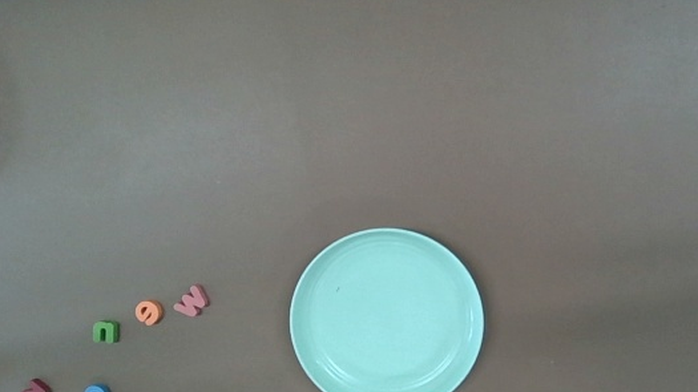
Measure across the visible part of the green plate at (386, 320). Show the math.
Physical size ≈ 20.0 cm
Edge pixels: (290, 322), (484, 322)
Apparent size = 484 − 290 = 194 px
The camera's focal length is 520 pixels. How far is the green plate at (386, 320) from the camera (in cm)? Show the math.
Depth = focal length × physical size ÷ apparent size = 520 × 20.0 ÷ 194 = 53.6 cm
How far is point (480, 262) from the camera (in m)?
0.538
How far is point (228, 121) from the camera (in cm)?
52.8
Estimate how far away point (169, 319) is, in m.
0.560
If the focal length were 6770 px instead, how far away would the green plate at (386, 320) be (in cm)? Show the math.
Depth = focal length × physical size ÷ apparent size = 6770 × 20.0 ÷ 194 = 697.9 cm
